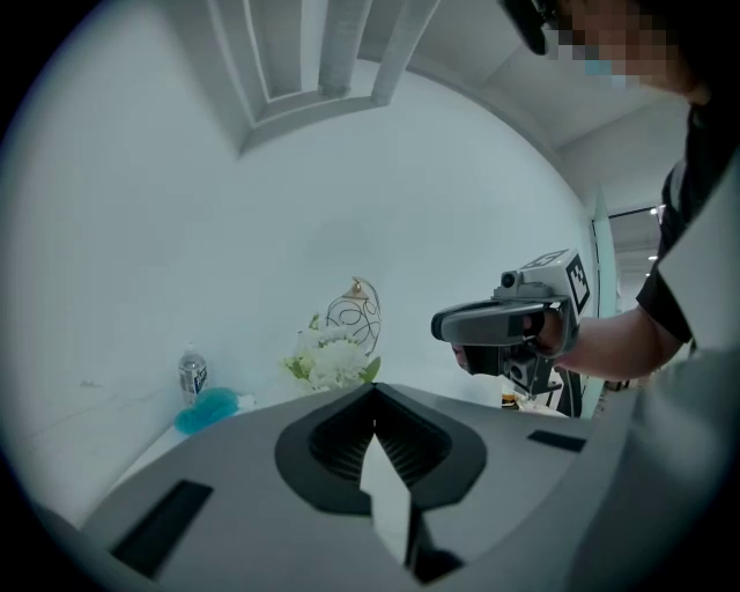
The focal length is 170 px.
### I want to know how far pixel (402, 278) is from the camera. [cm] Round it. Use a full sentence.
From where the picture was taken, pixel (402, 278) is about 56 centimeters away.

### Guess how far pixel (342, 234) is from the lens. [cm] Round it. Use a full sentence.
The depth of pixel (342, 234) is 52 centimeters.

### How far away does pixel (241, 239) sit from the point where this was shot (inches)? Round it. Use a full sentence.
From the viewpoint of this photo, pixel (241, 239) is 18 inches away.

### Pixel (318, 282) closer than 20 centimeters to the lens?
No.

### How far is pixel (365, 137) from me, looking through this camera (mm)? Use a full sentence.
Pixel (365, 137) lies at roughly 530 millimeters from the camera.

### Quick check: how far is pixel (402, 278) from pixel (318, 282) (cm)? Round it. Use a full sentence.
The vector from pixel (402, 278) to pixel (318, 282) has a length of 27 centimeters.

